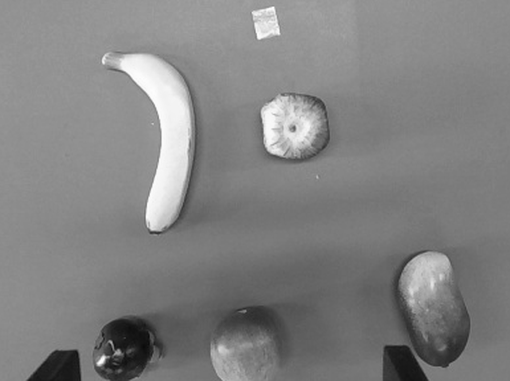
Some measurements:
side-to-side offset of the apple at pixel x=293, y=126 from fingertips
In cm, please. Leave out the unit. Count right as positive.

+3.3

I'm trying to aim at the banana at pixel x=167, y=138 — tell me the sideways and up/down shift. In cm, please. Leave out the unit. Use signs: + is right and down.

-8.9, -5.9

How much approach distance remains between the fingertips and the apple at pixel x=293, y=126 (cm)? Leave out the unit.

31.9

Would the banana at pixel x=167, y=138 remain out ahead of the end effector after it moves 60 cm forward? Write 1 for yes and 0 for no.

0

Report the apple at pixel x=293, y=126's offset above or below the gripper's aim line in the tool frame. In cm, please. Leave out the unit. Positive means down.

-7.1

